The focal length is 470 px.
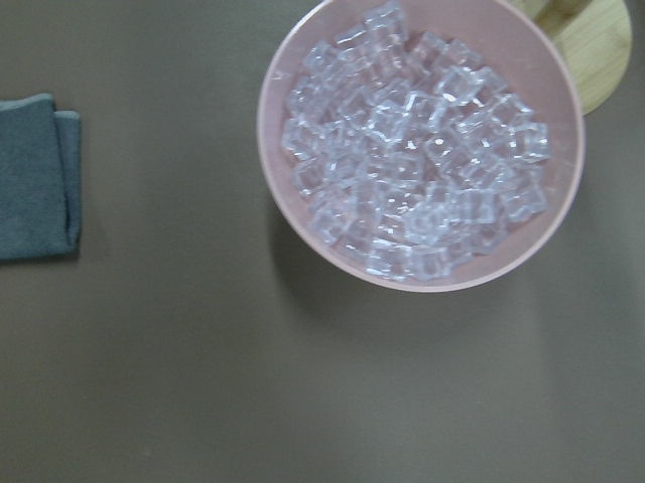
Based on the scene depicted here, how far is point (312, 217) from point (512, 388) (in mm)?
212

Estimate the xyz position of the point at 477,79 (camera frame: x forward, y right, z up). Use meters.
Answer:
(0.328, 0.108, 0.113)

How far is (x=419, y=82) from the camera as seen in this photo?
331 mm

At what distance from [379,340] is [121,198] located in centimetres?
23.4

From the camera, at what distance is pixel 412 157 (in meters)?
0.336

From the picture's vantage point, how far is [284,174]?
0.318m

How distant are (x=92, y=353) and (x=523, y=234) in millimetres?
325

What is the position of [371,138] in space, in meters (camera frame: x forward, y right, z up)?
(0.333, 0.034, 0.073)

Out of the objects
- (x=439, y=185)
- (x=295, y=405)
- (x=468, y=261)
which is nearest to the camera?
(x=468, y=261)

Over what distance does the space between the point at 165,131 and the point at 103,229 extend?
9.3 centimetres

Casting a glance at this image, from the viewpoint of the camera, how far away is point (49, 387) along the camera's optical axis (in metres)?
0.356

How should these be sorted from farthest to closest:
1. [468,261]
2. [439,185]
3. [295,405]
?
1. [295,405]
2. [439,185]
3. [468,261]

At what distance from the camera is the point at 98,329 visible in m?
0.361

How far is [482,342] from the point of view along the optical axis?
0.370m

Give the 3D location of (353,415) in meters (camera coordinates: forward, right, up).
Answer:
(0.362, 0.023, -0.136)

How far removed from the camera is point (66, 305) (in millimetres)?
362

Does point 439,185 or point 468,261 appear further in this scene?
point 439,185

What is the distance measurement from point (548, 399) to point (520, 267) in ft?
0.350

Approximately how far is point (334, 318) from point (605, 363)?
220 mm

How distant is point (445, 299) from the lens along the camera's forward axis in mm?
373

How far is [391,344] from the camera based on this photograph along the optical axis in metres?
0.368

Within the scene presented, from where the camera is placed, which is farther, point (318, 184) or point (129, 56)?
point (129, 56)

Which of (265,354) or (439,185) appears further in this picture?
(265,354)
